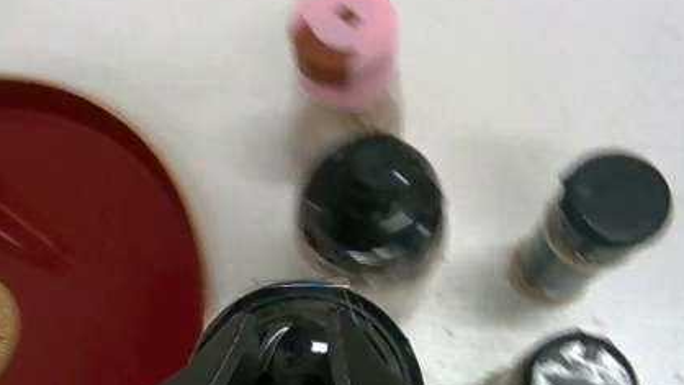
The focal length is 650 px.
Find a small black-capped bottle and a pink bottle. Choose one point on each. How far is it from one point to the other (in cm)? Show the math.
Small black-capped bottle: at (611, 208), depth ≈ 24.4 cm
Pink bottle: at (341, 23), depth ≈ 27.6 cm
Difference across the image ≈ 13.0 cm
Depth difference = 27.6 - 24.4 = 3.2 cm
Total distance = √(difference across the image² + depth difference²) = √(13.0² + 3.2²) = 13.4 cm
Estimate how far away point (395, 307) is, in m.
0.34
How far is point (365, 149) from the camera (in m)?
0.22
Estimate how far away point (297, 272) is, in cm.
35.5
